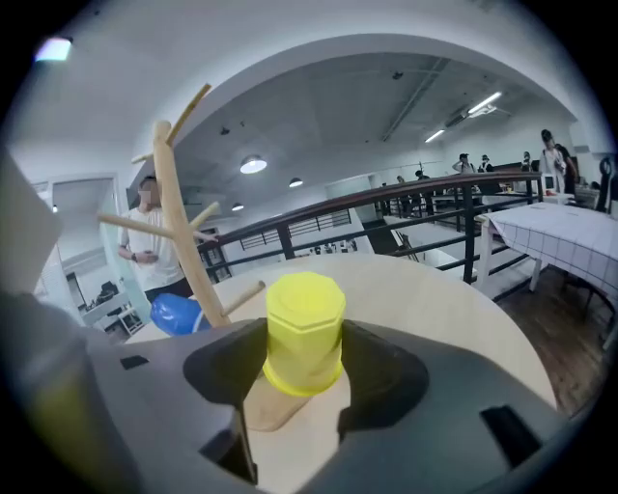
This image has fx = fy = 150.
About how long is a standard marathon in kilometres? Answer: A standard marathon is about 42.2 kilometres long.
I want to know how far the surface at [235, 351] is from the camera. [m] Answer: 0.06 m
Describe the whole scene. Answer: A gripper holds an object above a round, pale table, where a wooden stand with pegs is also visible. Behind the table is a dark railing, with several people standing in a large white room beyond it. A table with a checked cloth is off to the right.
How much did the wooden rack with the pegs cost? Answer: Can't tell from the photo.
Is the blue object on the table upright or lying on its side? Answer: Lying on its side.
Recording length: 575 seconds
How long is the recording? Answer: The recording is 575 seconds long.
